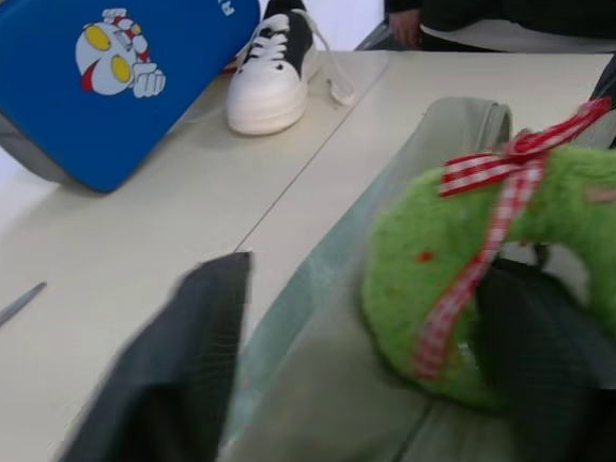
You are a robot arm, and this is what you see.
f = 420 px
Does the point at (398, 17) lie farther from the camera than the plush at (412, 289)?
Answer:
yes
